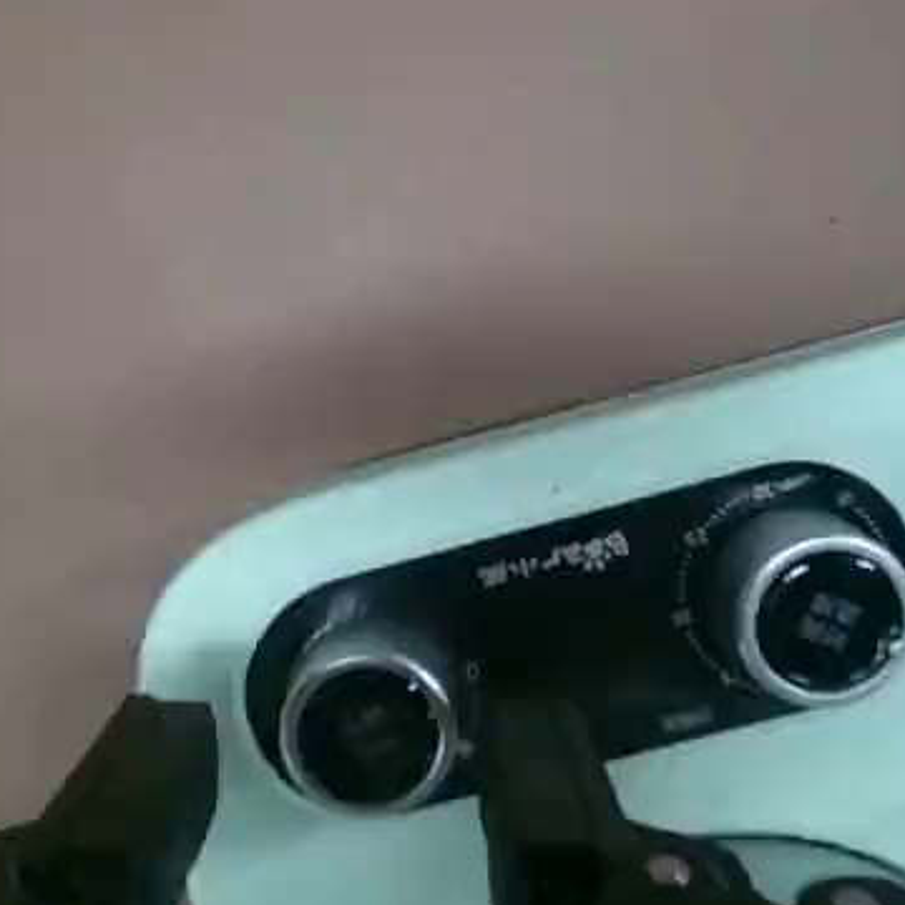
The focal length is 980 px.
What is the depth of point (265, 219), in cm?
23.7
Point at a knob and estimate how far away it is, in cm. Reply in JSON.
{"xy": [813, 617], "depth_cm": 17.0}
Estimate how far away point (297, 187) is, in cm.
23.6
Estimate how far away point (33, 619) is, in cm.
25.0
